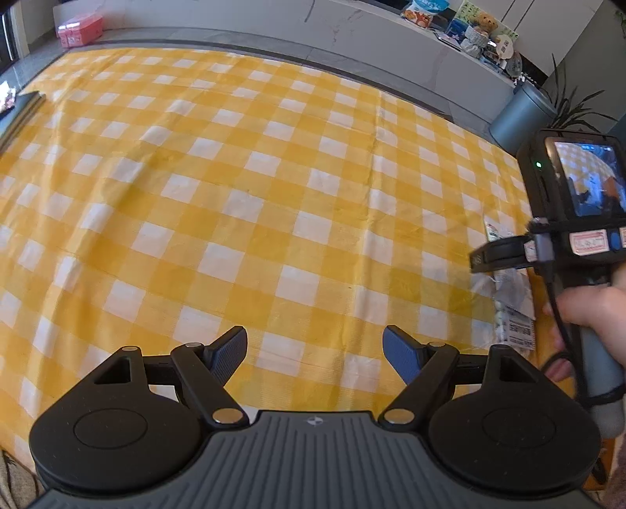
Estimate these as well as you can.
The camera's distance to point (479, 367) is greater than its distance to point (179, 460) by 0.04m.
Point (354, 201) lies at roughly 0.28m from the camera.
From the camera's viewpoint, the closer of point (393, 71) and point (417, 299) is point (417, 299).
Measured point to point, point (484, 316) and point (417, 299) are 0.08m apart.
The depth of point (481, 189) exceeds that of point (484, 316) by 0.09m.
